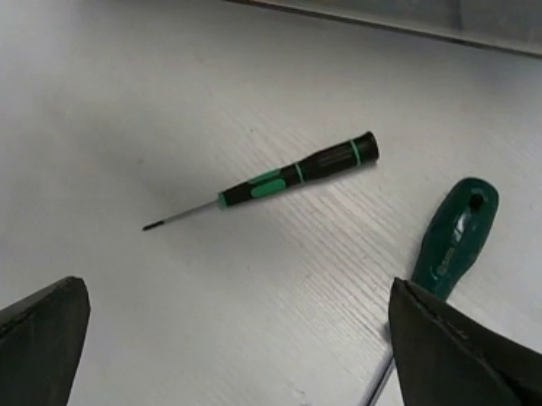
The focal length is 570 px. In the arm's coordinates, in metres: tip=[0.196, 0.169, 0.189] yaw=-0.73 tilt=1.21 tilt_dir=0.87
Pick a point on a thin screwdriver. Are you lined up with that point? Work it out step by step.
Thin screwdriver: at (461, 221)
Where the gripper would land, going straight down: (269, 359)
Offset right in the picture ≈ 0.104 m
Offset up in the picture ≈ 0.070 m
Picture right, in the arm's axes = (cos(yaw), sin(yaw)) = (cos(-0.73), sin(-0.73)) = (0.745, -0.667)
Picture up, in the arm's axes = (-sin(yaw), cos(yaw)) = (0.667, 0.745)
Move = offset right × picture right + offset up × picture up = 0.104 × (0.745, -0.667) + 0.070 × (0.667, 0.745) = (0.124, -0.017) m
New position = tip + move = (0.196, 0.169) + (0.124, -0.017) = (0.320, 0.152) m
Length of the move = √(0.124² + (-0.017)²) = 0.125 m
Lined up (within 0.02 m)? 0.125 ≥ 0.02, so no
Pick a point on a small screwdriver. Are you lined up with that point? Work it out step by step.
Small screwdriver: at (345, 155)
Where the gripper would land, going straight down: (269, 359)
Offset right in the picture ≈ 0.044 m
Offset up in the picture ≈ 0.114 m
Picture right, in the arm's axes = (cos(yaw), sin(yaw)) = (cos(-0.73), sin(-0.73)) = (0.745, -0.667)
Picture up, in the arm's axes = (-sin(yaw), cos(yaw)) = (0.667, 0.745)
Move = offset right × picture right + offset up × picture up = 0.044 × (0.745, -0.667) + 0.114 × (0.667, 0.745) = (0.109, 0.056) m
New position = tip + move = (0.196, 0.169) + (0.109, 0.056) = (0.305, 0.225) m
Length of the move = √(0.109² + 0.056²) = 0.123 m
Lined up (within 0.02 m)? 0.123 ≥ 0.02, so no
